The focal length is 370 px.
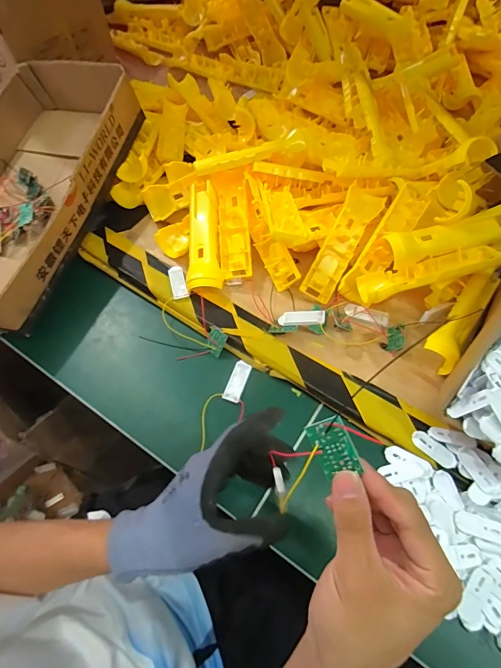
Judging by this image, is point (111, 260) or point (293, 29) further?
point (293, 29)

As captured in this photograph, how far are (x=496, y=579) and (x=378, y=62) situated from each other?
88.3 cm

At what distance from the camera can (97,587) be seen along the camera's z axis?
388mm

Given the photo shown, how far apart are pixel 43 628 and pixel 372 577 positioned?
0.319m

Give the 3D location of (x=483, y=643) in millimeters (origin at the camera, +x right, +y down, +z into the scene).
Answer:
(216, 287, 342)

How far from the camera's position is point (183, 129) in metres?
0.654

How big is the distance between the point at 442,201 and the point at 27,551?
660 mm

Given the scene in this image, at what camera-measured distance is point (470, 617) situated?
1.124 ft

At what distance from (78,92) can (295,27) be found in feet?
1.578

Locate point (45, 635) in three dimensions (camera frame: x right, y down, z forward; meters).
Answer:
(-0.185, 0.272, 0.333)

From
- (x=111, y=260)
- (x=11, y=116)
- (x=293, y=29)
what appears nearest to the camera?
(x=111, y=260)

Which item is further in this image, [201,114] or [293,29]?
[293,29]

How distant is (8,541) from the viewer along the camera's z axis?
1.097ft

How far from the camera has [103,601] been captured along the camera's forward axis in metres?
0.386

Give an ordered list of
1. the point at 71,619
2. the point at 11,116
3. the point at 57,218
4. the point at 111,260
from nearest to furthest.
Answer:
1. the point at 71,619
2. the point at 57,218
3. the point at 111,260
4. the point at 11,116

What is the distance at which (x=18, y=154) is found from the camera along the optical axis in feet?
2.019

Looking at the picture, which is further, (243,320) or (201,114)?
(201,114)

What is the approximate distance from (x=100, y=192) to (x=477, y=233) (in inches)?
20.34

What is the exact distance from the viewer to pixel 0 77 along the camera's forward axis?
651mm

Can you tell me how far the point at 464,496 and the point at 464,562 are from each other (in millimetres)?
62

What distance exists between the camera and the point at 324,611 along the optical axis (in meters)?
0.212

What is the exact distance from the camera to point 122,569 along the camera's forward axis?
291 mm

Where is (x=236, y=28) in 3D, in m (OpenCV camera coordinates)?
(-0.032, -0.687, 0.831)
